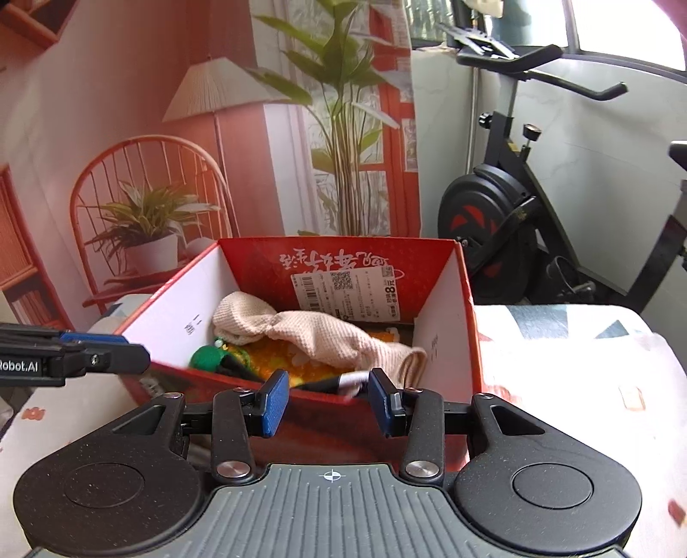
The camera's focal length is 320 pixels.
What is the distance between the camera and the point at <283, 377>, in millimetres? 124 mm.
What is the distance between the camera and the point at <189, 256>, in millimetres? 733 mm.
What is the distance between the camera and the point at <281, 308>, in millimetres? 439 mm.
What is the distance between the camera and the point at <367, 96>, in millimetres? 660 mm.
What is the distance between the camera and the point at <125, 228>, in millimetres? 638 mm.
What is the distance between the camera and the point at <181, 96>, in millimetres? 536 mm.
